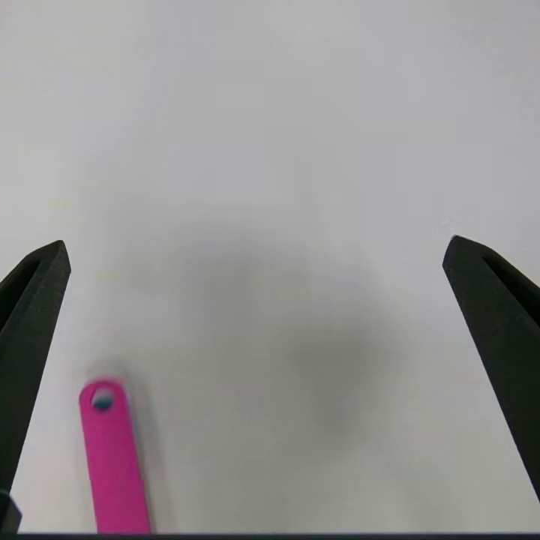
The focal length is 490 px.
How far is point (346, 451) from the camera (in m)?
0.22
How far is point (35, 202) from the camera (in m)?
0.25
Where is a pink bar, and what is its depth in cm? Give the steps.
Pixel: (121, 508)
Endpoints: (87, 462), (136, 455)
Size in the image = sqrt((136 - 87)^2 + (462 - 455)^2) = 49 px
Physical size ≈ 2.0 cm
Distance = focal length * physical size / size in the image = 490 * 2.0 / 49 = 20.0 cm
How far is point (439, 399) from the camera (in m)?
0.23
